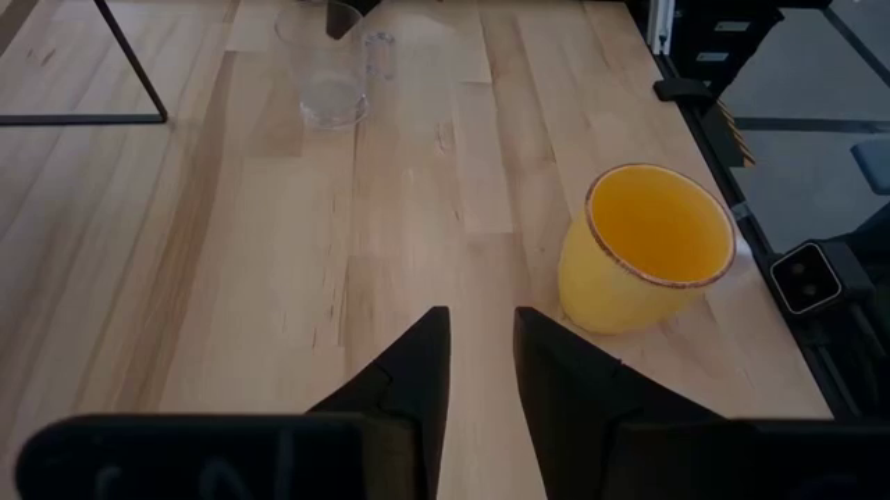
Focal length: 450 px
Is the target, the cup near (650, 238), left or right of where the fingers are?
right
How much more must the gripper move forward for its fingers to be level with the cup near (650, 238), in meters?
0.199 m
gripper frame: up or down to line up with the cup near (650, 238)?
down
